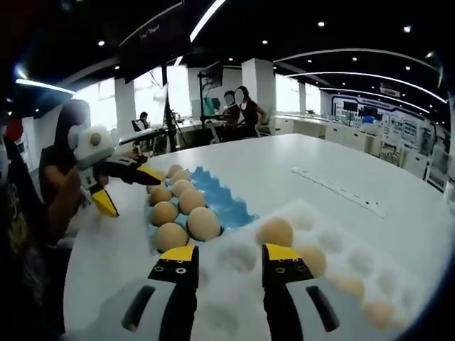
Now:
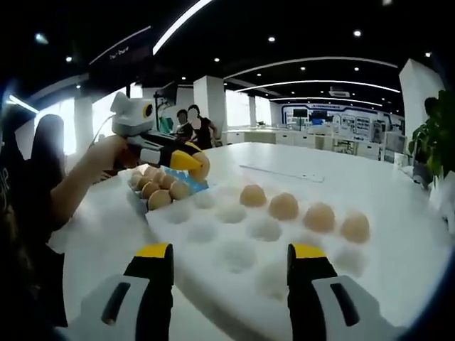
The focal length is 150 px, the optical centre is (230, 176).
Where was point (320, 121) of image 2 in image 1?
[371, 119]
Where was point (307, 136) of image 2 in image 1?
[358, 133]
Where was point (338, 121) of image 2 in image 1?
[387, 121]
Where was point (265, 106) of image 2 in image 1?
[315, 95]
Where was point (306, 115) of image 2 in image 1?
[355, 109]
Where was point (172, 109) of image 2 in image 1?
[218, 90]
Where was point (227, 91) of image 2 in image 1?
[277, 76]
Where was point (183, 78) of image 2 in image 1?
[230, 59]
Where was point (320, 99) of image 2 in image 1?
[370, 95]
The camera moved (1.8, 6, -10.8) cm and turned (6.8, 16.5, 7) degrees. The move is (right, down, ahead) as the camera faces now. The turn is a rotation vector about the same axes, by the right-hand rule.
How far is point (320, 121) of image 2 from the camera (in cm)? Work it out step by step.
In image 1: (371, 119)
Lens distortion: too large to triangulate
Depth ~ 291.8 cm
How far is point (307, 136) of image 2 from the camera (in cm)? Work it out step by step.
In image 1: (358, 133)
Lens distortion: too large to triangulate
Depth ~ 231.0 cm
